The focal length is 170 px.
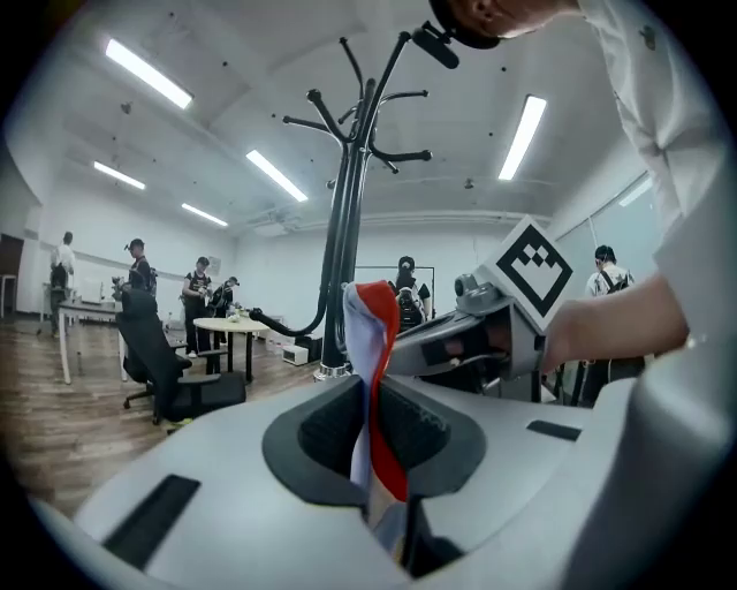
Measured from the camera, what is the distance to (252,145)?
2110mm

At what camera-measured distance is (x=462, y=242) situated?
310.1 centimetres

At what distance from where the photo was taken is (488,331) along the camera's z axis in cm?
11.8

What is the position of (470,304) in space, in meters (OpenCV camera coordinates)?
(0.089, 0.012, 0.139)

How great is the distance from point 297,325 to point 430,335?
13.309 ft

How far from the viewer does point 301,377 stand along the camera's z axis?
233.6 cm

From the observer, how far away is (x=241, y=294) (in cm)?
457.0

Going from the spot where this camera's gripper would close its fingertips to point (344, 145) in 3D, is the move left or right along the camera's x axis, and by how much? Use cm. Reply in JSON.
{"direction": "left", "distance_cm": 5.0}

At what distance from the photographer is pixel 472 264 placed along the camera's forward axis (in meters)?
2.971

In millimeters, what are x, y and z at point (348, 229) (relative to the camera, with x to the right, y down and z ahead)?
(-28, -87, 238)

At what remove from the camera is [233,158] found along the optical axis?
2.234 meters

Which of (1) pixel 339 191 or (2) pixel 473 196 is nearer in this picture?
(1) pixel 339 191

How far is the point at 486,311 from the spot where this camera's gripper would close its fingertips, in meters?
0.086

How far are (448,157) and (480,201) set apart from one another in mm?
1055

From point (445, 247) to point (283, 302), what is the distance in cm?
380.5

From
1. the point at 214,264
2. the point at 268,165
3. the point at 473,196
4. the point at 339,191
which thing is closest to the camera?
the point at 339,191

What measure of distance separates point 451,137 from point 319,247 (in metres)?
3.418

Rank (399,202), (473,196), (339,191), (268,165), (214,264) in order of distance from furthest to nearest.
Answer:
(214,264)
(399,202)
(473,196)
(268,165)
(339,191)

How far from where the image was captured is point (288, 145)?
7.522 ft

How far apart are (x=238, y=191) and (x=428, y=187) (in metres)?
4.130

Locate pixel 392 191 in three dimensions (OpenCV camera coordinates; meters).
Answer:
(0.488, -2.030, 3.250)

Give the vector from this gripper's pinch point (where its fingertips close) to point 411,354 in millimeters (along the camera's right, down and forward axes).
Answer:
(26, -4, 21)

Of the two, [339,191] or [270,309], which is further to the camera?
[270,309]

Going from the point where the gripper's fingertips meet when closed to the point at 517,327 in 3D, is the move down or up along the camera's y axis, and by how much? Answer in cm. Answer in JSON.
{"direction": "up", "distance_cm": 2.7}

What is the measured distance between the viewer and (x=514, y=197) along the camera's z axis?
2.519 metres

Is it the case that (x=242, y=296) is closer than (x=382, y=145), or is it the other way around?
(x=382, y=145)

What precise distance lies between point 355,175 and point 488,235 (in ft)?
12.295
